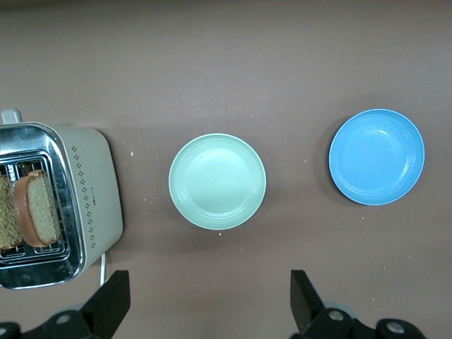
the green plate at (217, 172) separation from fingertips = 41.6 cm
the toaster at (74, 155) L/R of the jaws = left
measured fingertip distance to the bread slice at (35, 208) = 32.6 cm
the toaster at (74, 155) forward offset from the fingertips along the gripper's pointing direction = 26.7 cm
